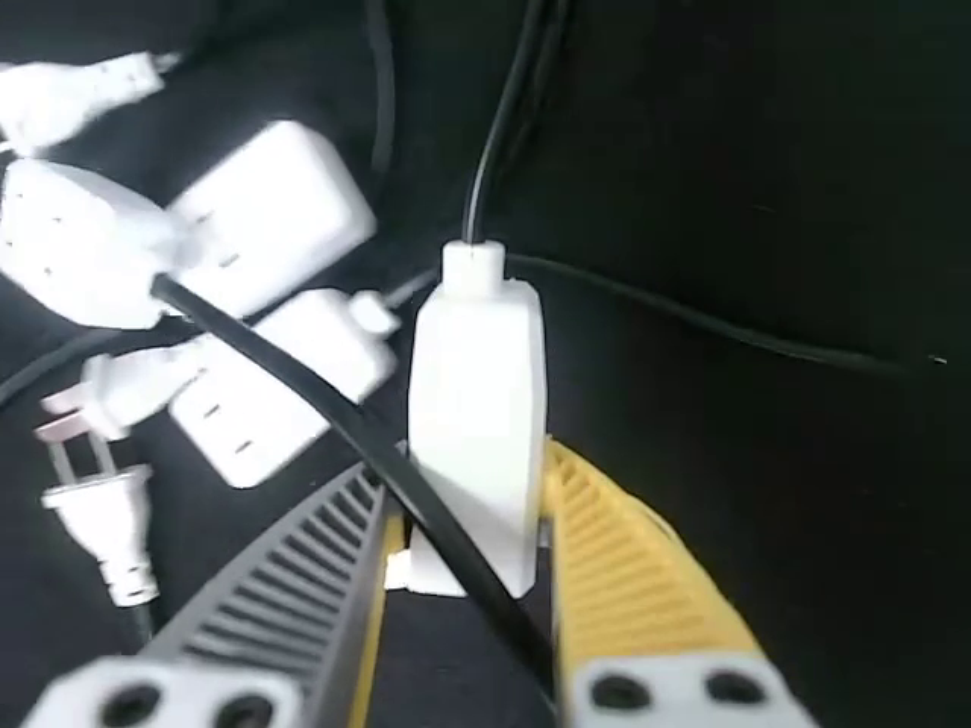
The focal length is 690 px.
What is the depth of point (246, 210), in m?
0.160
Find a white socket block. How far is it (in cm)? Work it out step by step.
Pixel: (474, 411)
Opposite edges: (408, 419), (545, 419)
Apparent span = 545 − 408 = 137 px
Real span ≈ 2.5 cm
Depth = focal length × real span ÷ apparent span = 690 × 2.5 ÷ 137 = 12.6 cm
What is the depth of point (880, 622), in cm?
18.3
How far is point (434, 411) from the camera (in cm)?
12.6
